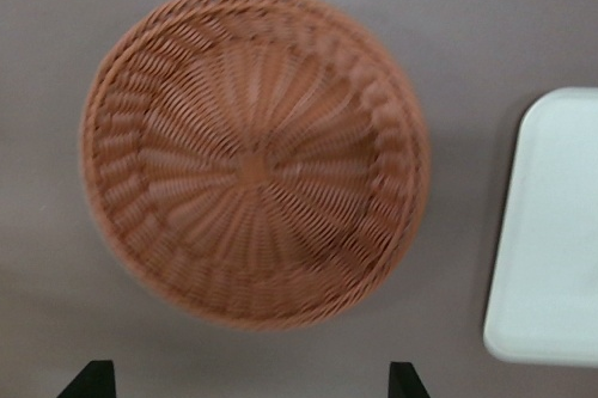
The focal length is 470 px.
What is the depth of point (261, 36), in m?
0.38
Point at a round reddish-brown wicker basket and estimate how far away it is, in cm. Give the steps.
Position in the image: (256, 153)
Endpoints: (81, 157), (428, 157)
Apparent span = 428 - 81 = 347 px
Physical span ≈ 28.5 cm
Depth = focal length · physical span / apparent span = 470 · 28.5 / 347 = 38.6 cm
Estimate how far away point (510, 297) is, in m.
0.46
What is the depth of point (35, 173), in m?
0.46
